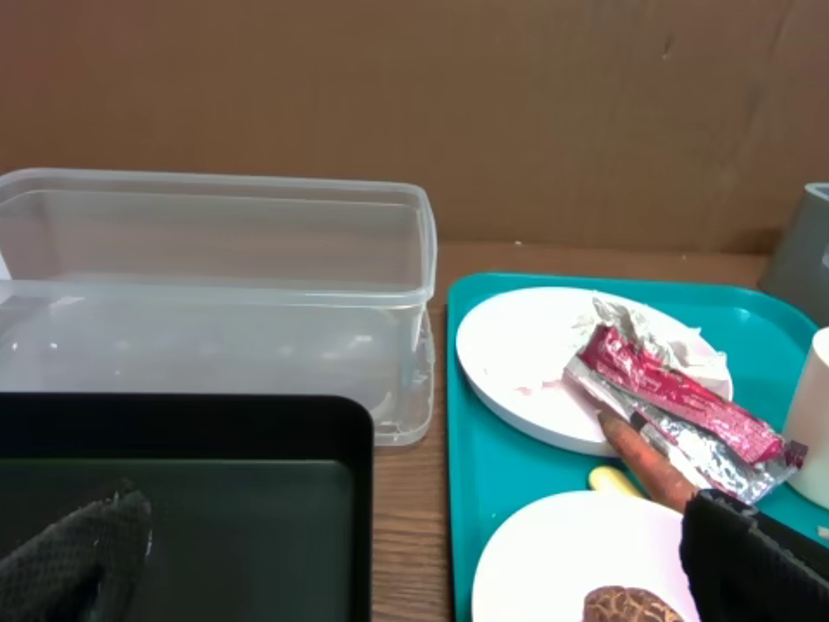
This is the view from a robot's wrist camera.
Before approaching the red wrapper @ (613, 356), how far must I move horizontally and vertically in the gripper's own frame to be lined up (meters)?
0.122 meters right, then 0.105 meters down.
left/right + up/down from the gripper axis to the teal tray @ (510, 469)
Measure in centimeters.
5.3 centimeters right, then 14.9 centimeters down.
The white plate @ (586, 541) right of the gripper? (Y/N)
Y.
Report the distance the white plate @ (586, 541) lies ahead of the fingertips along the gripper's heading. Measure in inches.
Approximately 4.1 inches.
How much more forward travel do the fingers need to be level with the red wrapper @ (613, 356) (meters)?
Approximately 0.230 meters.
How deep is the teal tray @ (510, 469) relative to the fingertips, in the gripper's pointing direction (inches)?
Approximately 7.0 inches.
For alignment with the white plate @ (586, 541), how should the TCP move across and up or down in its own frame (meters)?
0.074 meters right, then 0.123 meters down.
